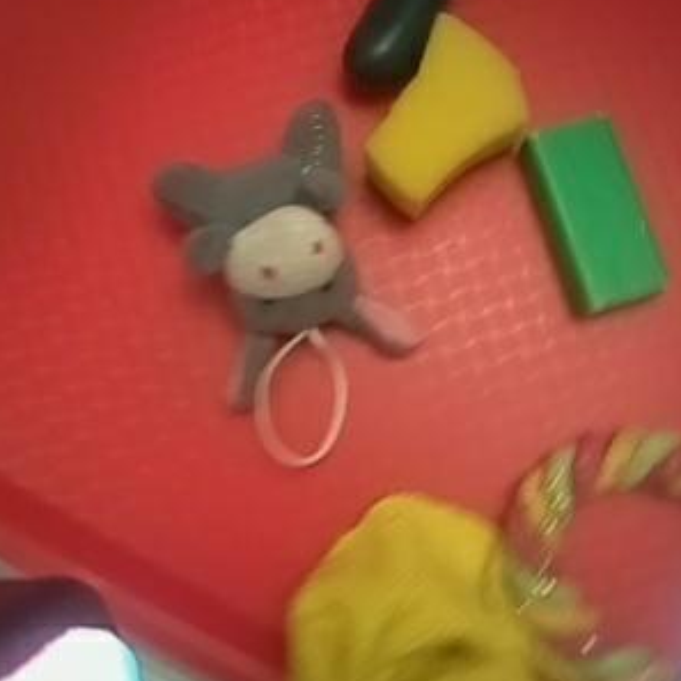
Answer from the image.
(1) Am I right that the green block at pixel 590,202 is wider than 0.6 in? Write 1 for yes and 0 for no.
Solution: 1
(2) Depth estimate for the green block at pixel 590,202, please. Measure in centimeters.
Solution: 24.0 cm
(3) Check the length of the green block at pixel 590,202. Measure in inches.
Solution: 2.4 in
